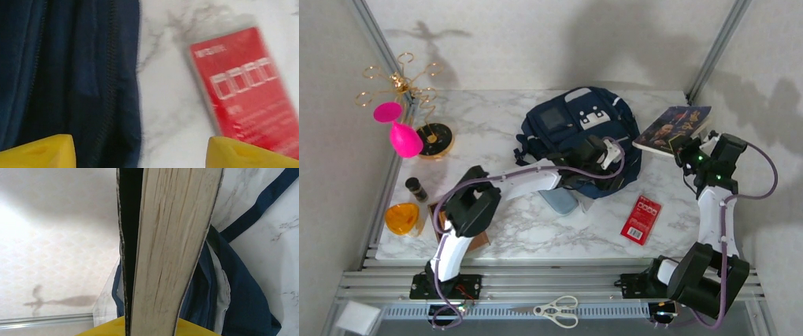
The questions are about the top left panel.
- How far are the tips of the gripper jaws from the red booklet near <249, 98>?
- 159mm
